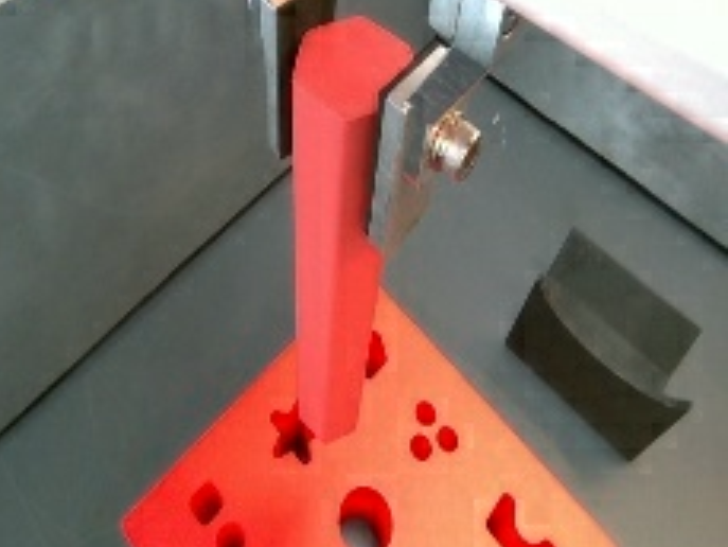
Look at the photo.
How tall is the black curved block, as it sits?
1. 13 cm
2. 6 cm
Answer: 2. 6 cm
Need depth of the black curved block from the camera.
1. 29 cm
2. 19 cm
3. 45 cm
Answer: 3. 45 cm
